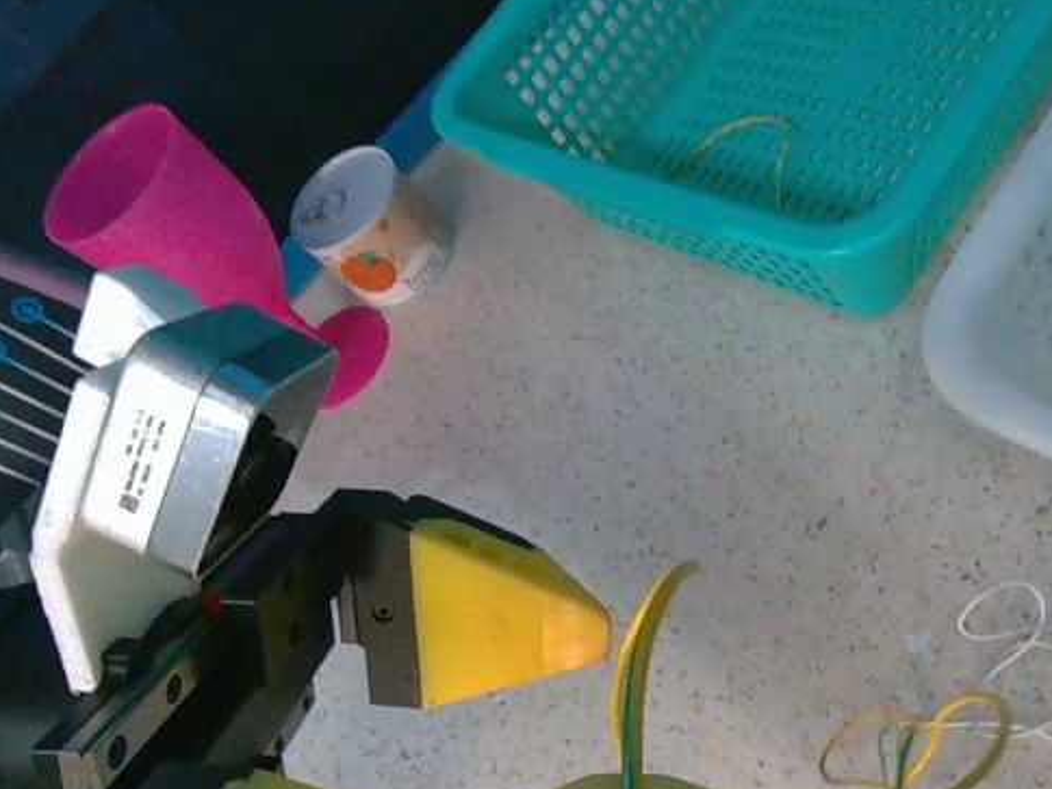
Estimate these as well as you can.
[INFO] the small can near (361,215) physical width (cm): 9.3
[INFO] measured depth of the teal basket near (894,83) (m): 0.431
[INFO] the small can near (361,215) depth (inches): 18.9
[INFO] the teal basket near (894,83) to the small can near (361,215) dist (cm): 29.6
